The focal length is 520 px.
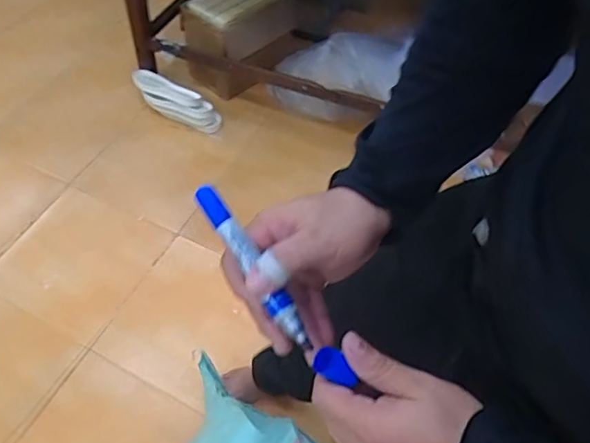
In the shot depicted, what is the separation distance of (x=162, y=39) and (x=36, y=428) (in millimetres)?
1229

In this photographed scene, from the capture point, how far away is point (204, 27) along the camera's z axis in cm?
158.2

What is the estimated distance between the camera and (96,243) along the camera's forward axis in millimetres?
1346

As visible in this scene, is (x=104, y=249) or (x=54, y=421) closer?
(x=54, y=421)

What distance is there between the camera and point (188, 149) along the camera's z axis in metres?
1.610

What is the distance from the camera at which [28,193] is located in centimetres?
145.8

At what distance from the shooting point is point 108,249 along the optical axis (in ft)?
4.389

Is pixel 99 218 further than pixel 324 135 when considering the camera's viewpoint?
No

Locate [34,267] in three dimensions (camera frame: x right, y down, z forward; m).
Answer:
(-0.667, 0.117, 1.265)

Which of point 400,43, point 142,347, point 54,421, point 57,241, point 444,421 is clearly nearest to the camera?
point 444,421

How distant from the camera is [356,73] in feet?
4.947

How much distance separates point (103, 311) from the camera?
4.060 feet

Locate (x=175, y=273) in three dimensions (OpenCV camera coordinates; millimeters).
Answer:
(-314, 134, 1332)

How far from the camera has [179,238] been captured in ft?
4.561

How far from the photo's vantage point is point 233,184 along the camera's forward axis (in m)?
1.513

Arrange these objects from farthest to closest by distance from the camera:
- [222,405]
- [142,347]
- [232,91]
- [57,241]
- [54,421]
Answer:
[232,91], [57,241], [142,347], [54,421], [222,405]

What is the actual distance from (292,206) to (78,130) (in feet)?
4.845

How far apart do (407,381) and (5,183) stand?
56.95 inches

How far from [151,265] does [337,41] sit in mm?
791

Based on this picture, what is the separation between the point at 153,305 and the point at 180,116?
0.664m

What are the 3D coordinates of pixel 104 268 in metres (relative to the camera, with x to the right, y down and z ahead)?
(-0.498, 0.123, 1.308)

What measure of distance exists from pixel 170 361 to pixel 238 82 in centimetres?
93.8

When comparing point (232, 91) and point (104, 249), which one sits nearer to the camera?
point (104, 249)
